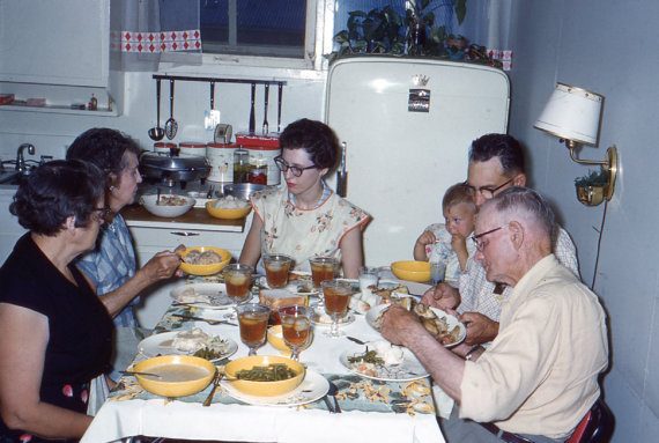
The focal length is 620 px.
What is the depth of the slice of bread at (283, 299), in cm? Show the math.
Endpoints: (259, 299), (308, 299)
Actual size: about 17.5 cm
Size in the image = 308 - 259 = 49 px
Depth = focal length * actual size / size in the image = 620 * 17.5 / 49 = 221.4 cm
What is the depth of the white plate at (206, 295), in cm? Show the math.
Endpoints: (170, 295), (231, 300)
Actual size: about 22.1 cm
Size in the image = sqrt((231 - 170)^2 + (300 - 295)^2) = 61 px
Depth = focal length * actual size / size in the image = 620 * 22.1 / 61 = 224.6 cm
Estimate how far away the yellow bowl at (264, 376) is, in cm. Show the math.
Endpoints: (222, 372), (305, 372)
Actual size: about 20.7 cm
Size in the image = 305 - 222 = 83 px
Depth = focal length * actual size / size in the image = 620 * 20.7 / 83 = 154.6 cm
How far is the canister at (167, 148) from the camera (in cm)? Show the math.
Endpoints: (153, 148), (178, 148)
Actual size: about 17.5 cm
Size in the image = 178 - 153 = 25 px
Depth = focal length * actual size / size in the image = 620 * 17.5 / 25 = 434.0 cm
